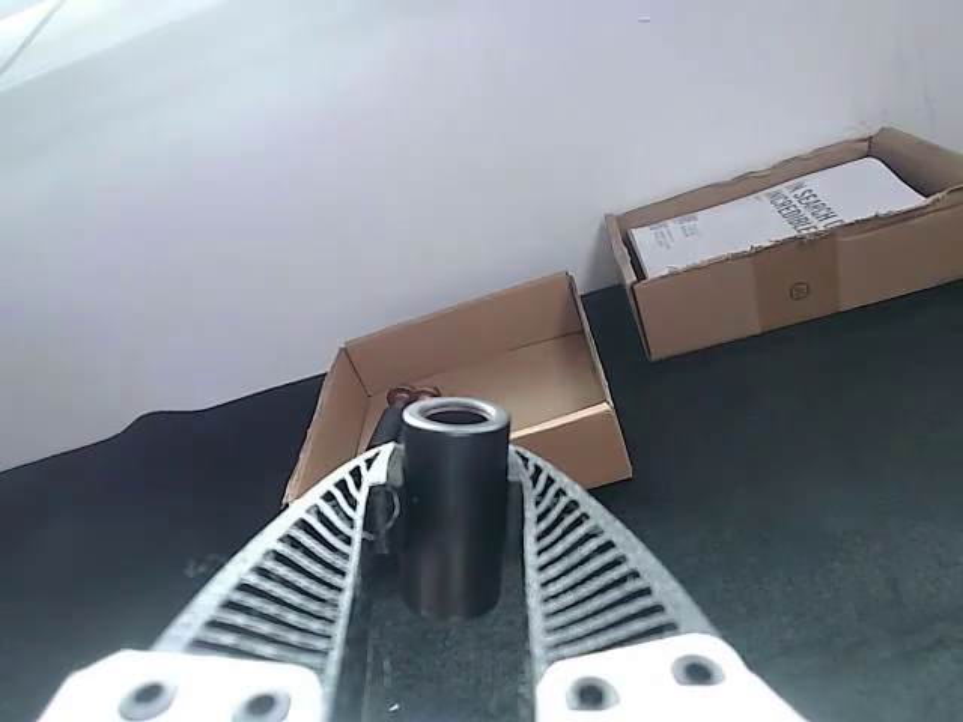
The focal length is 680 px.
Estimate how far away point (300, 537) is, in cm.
10.2
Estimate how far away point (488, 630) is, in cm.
27.6
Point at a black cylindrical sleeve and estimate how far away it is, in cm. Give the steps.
Position in the image: (449, 519)
Opposite edges: (451, 619), (456, 398)
Apparent span = √((456 - 451)² + (619 - 398)²) = 221 px
Actual span ≈ 4.0 cm
Depth = focal length · actual span / apparent span = 680 · 4.0 / 221 = 12.3 cm
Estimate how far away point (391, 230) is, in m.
0.46
